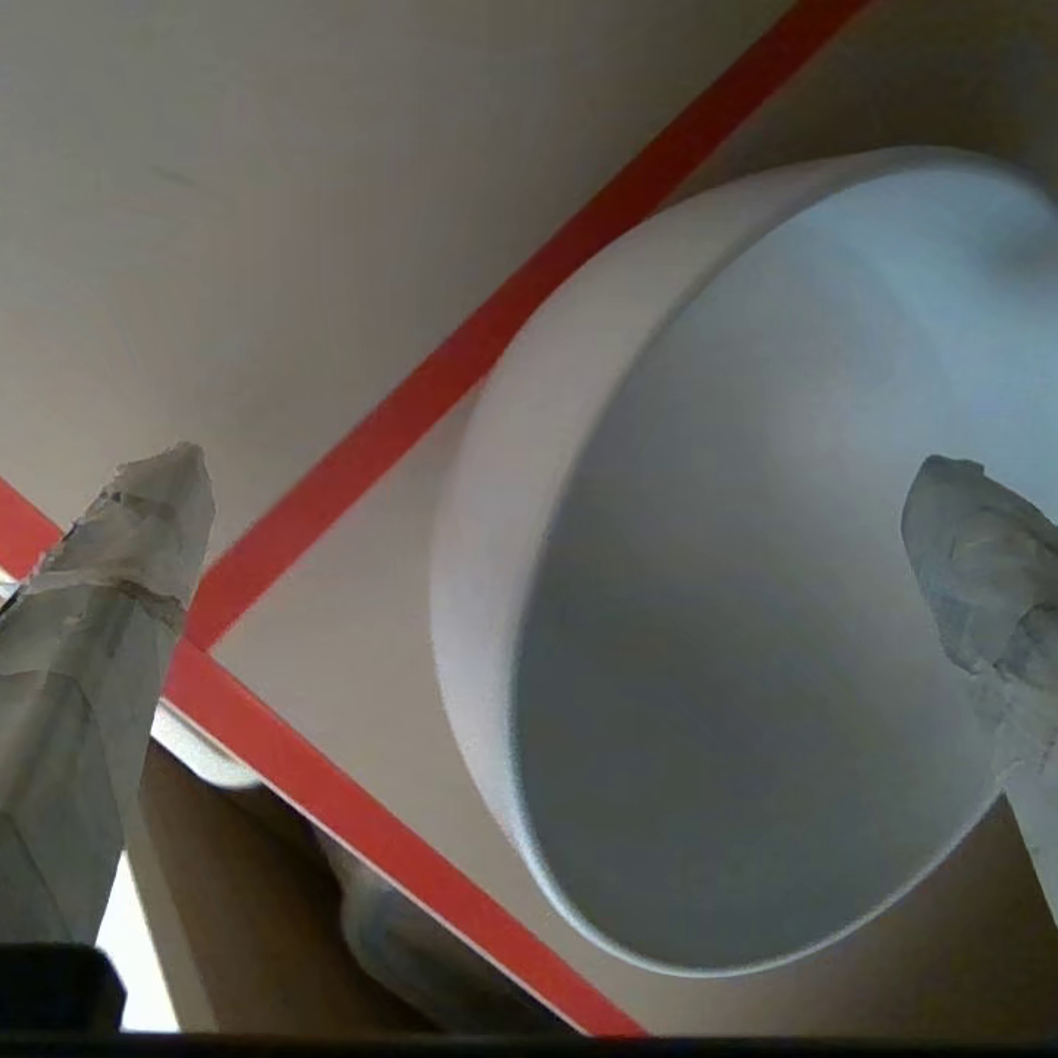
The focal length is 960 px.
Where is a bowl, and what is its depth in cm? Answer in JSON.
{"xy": [791, 588], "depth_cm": 16.9}
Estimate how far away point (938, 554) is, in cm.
11.7
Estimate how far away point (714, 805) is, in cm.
15.5
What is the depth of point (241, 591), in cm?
15.3
